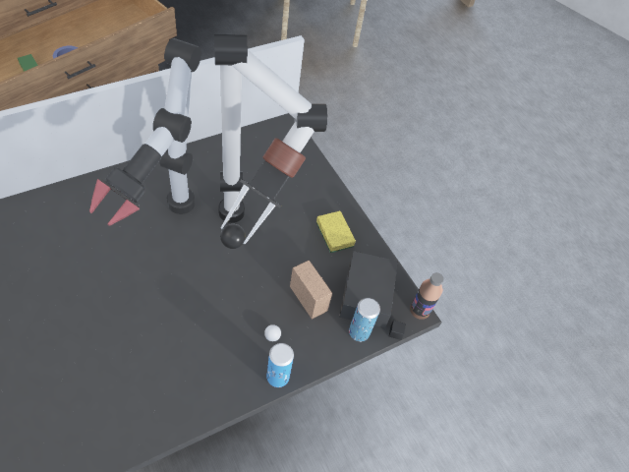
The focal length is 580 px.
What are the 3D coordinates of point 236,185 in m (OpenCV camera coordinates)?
(-0.202, -0.131, 1.498)

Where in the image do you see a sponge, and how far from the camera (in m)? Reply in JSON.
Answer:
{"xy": [335, 231], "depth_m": 1.602}

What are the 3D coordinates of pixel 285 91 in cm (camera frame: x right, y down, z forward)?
(-5.5, -27.3, 110.5)

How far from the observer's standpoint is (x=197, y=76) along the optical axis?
1.59 m

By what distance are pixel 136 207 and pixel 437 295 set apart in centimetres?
72.9

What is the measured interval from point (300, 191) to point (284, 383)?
0.59 meters

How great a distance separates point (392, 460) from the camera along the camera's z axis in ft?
6.20

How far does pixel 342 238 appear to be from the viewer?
1591 mm

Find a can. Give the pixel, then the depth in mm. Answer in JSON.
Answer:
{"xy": [279, 365], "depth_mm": 1252}

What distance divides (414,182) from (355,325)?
1.32 metres

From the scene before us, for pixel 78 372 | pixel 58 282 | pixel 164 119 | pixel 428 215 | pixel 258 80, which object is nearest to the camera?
pixel 258 80

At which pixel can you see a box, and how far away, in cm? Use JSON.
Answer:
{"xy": [311, 289], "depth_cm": 141.2}

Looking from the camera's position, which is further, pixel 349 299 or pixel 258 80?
pixel 349 299

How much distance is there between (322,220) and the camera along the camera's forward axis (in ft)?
5.31

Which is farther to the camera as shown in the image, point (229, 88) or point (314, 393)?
point (314, 393)

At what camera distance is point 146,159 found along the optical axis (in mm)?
1217

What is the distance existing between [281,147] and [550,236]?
1.74 m

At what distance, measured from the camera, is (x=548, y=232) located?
2.51m

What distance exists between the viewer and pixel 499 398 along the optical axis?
6.739 feet

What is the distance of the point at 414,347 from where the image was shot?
6.986ft
